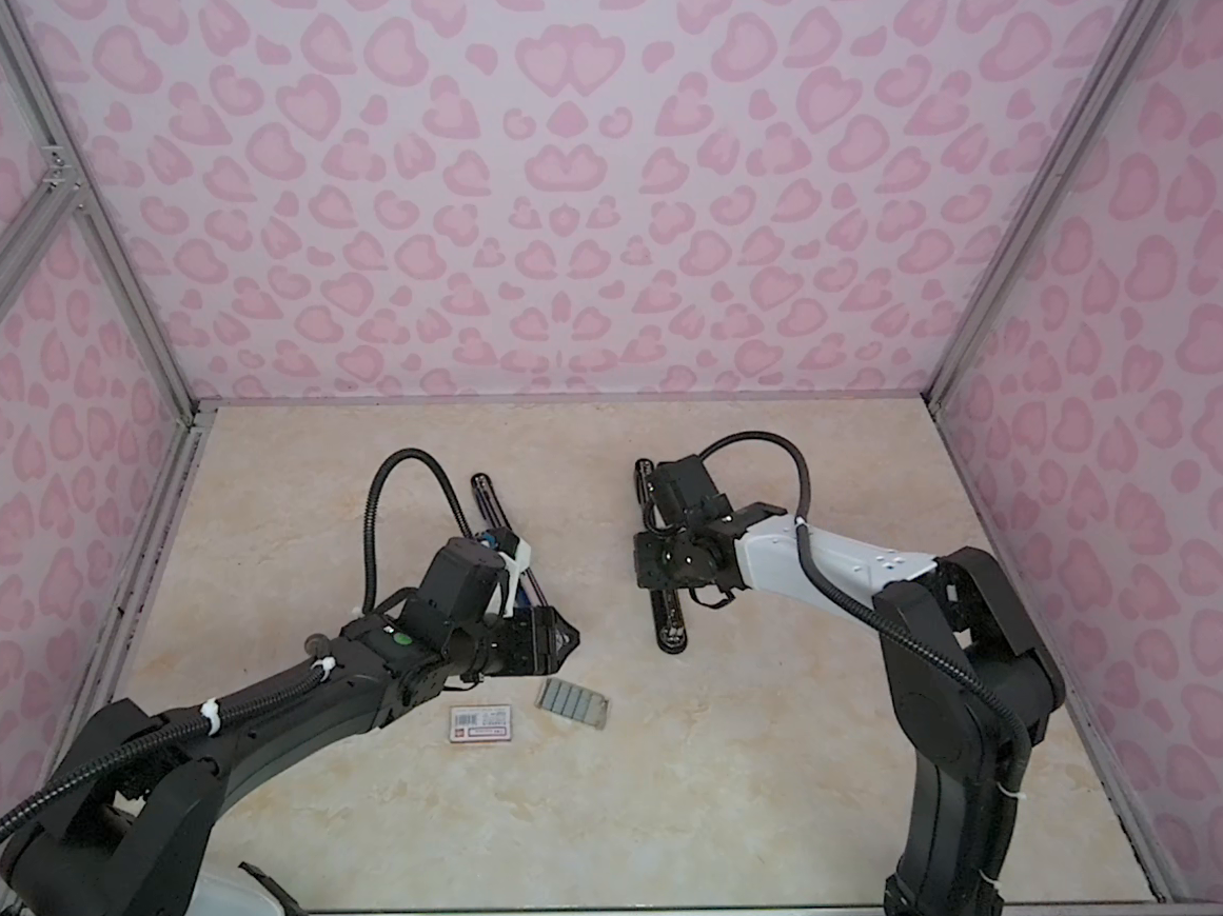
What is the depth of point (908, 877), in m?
0.652
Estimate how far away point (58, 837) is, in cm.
44.1
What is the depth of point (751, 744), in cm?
89.0
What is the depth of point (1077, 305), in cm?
97.9
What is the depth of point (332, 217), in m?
1.018
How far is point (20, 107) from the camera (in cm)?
86.5
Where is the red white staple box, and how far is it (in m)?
(468, 723), 0.888 m
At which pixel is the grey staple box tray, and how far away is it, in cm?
(573, 701), 91.8 cm
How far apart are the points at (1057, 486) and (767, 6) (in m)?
0.699
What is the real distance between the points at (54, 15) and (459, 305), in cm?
56.0
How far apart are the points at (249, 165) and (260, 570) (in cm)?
51.1
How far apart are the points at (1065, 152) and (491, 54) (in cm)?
68.8
